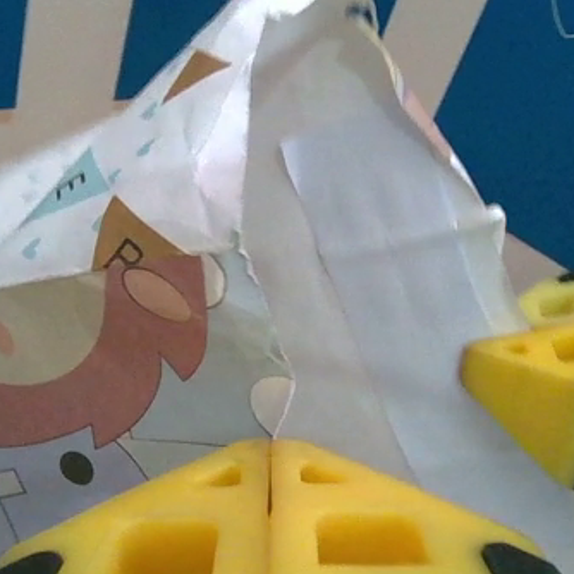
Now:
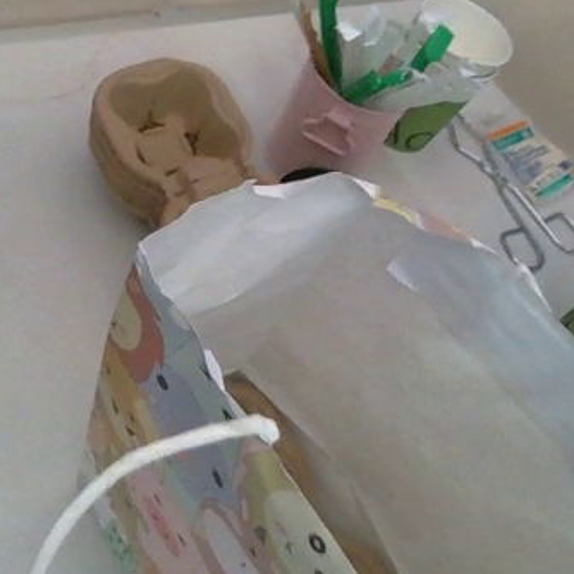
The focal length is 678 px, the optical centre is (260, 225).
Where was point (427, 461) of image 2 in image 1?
hidden
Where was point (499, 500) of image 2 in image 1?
hidden
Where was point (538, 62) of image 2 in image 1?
hidden
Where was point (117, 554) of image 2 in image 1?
out of view
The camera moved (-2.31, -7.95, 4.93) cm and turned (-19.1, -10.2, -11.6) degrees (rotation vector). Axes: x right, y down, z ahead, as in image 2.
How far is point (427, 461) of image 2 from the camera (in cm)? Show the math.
Match in image 1: hidden, so can't triangulate
Depth ≈ 34.0 cm
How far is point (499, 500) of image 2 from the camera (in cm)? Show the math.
Match in image 1: hidden, so can't triangulate
Depth ≈ 31.2 cm
